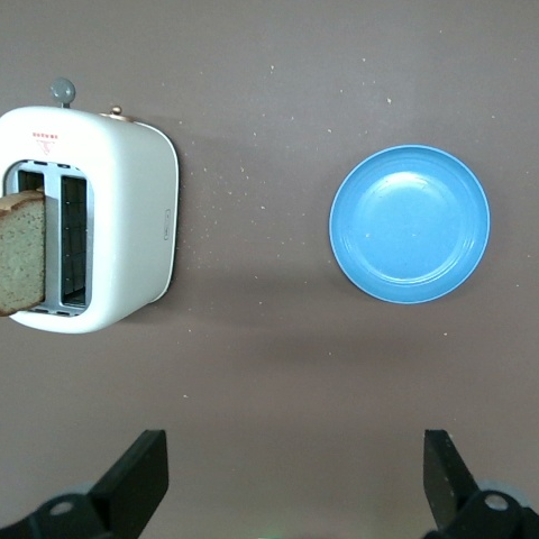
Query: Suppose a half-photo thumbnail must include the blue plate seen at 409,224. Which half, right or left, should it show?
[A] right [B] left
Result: [A]
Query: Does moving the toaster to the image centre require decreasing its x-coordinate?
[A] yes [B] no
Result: [B]
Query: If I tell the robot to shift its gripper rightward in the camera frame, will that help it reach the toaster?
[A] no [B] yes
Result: [A]
